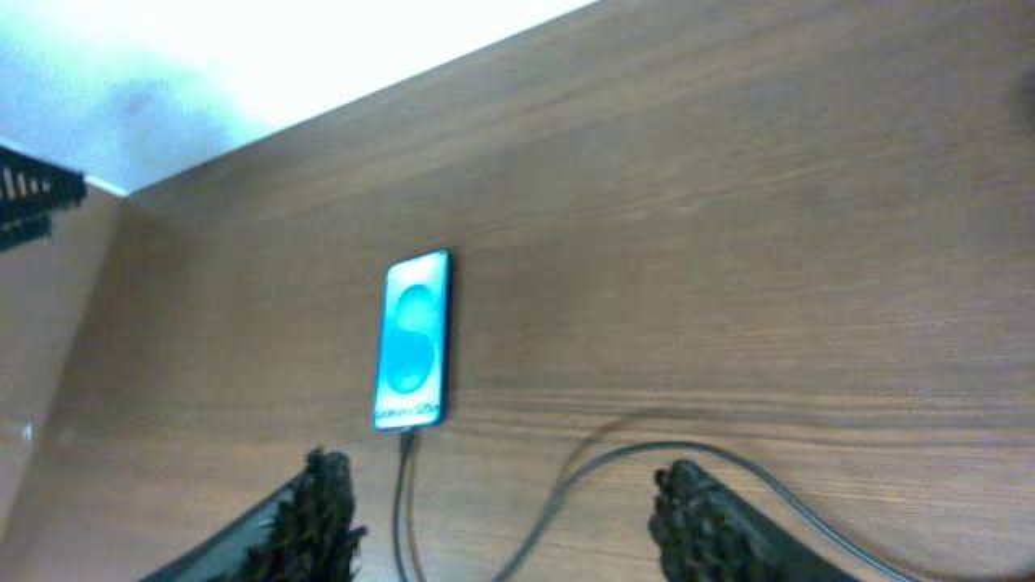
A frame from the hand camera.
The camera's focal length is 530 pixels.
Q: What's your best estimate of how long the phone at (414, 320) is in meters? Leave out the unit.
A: 0.16
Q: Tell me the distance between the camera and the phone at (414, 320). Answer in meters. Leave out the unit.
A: 0.47
